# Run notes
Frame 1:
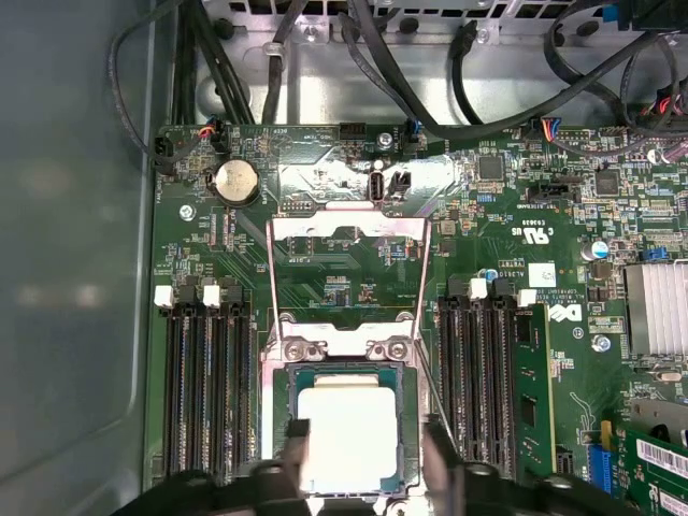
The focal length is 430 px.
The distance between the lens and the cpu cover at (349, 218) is 15.9 centimetres.
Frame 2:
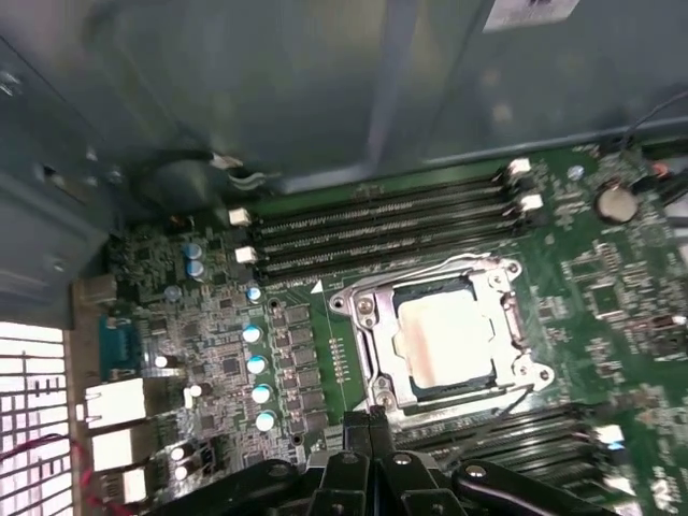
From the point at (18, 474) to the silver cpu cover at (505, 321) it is 20.7 centimetres.
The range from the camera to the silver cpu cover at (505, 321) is 21.3 centimetres.
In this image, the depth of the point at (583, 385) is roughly 21.2 centimetres.
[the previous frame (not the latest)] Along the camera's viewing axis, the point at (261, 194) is 20.4 centimetres out.
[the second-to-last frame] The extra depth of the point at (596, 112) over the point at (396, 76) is 6.5 centimetres.
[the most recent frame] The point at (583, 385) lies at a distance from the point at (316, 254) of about 15.0 centimetres.
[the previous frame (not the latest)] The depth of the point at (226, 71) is 21.8 centimetres.
